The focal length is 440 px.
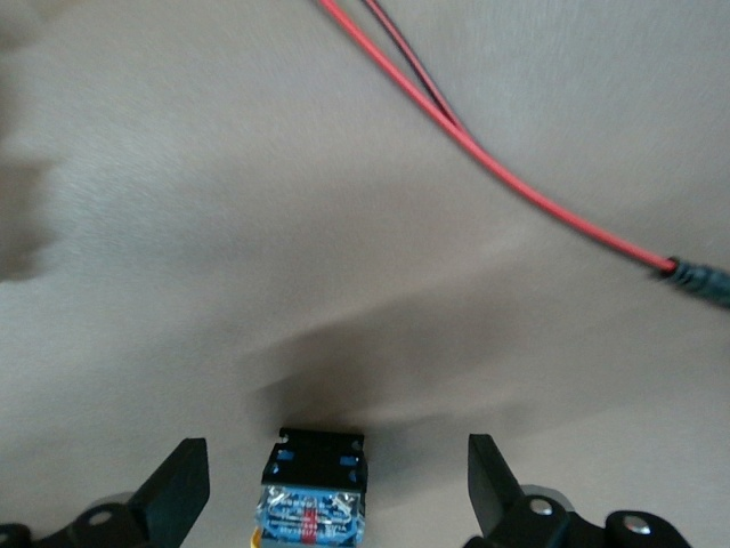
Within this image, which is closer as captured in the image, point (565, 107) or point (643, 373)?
point (565, 107)

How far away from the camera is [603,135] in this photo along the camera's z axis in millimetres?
128

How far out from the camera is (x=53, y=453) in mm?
173

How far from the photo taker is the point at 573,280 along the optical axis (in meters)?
0.143

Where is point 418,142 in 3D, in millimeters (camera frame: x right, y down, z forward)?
(15, -40, 131)

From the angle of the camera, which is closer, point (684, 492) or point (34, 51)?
point (34, 51)

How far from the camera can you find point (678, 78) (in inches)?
4.83

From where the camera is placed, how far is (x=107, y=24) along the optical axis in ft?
0.402

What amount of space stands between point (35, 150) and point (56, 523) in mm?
154

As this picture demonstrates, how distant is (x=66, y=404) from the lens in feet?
0.541

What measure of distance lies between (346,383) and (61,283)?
103 mm

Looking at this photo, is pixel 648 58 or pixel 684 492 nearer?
pixel 648 58

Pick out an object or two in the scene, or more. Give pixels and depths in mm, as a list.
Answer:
- black-bodied button (314, 486): 143 mm
- table (227, 228): 141 mm

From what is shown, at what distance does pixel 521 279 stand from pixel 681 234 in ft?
0.166

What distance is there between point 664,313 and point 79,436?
217 mm

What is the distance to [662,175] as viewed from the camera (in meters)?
0.131

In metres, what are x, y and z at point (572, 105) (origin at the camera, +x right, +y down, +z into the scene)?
(0.058, -0.050, 0.126)

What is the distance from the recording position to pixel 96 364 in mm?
159
